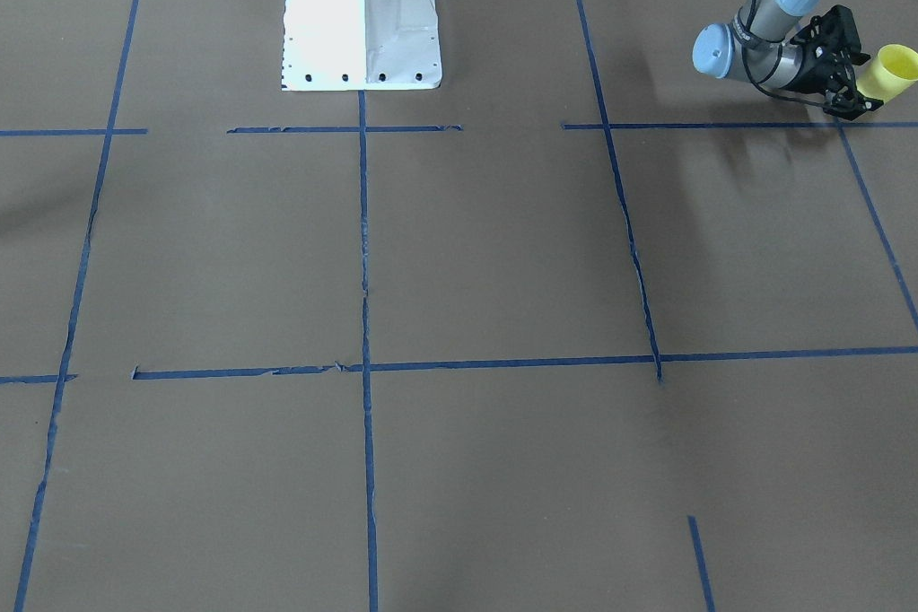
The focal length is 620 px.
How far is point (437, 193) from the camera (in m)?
0.955
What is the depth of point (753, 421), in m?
0.828
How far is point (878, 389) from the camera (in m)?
0.852
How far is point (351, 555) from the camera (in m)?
0.741
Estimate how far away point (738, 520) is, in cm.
77.8
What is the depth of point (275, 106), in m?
1.012
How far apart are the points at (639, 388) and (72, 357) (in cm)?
76.1
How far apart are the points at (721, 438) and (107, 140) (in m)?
0.992
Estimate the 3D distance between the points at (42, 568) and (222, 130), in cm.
65.0
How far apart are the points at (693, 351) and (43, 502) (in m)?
0.866
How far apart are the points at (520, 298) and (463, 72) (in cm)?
42.6
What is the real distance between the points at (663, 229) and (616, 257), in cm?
9.5
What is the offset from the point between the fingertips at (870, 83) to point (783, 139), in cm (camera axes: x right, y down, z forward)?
-14.4, 9.4, 0.0
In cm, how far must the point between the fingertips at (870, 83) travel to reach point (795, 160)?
18.8
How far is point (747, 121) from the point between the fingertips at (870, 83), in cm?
20.9
